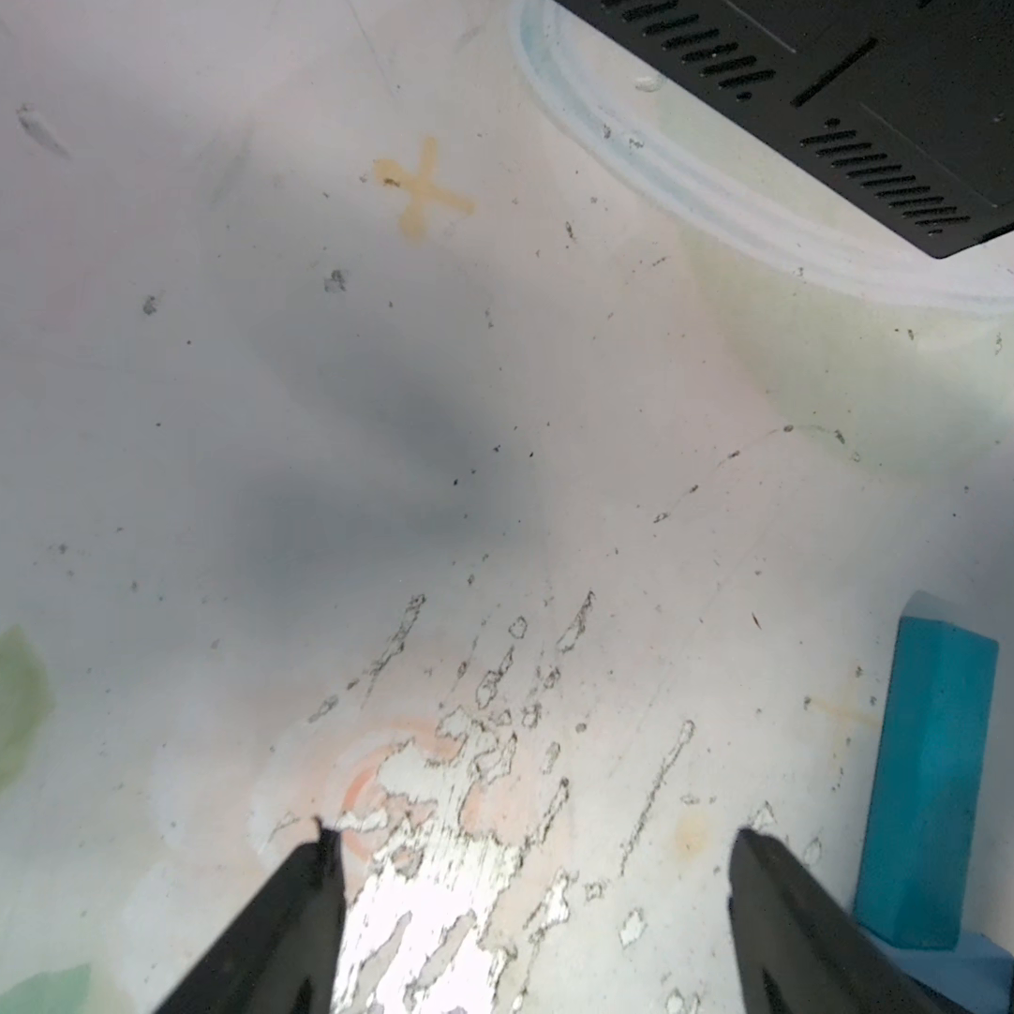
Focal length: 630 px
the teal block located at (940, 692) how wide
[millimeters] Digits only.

30

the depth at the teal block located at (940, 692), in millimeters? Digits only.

191

